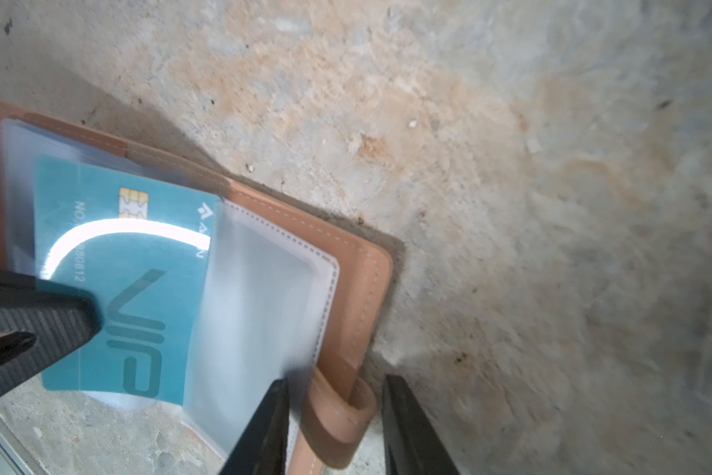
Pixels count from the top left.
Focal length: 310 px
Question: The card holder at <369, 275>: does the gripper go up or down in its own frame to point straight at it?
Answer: You'd move up.

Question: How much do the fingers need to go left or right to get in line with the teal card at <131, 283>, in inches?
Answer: For the teal card at <131, 283>: 3.0 inches left.

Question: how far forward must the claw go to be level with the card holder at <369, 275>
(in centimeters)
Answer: Still 1.0 centimeters.

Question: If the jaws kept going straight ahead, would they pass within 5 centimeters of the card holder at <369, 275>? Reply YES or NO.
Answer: YES

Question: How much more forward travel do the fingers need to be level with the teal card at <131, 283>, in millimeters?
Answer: The teal card at <131, 283> is 29 millimeters ahead.

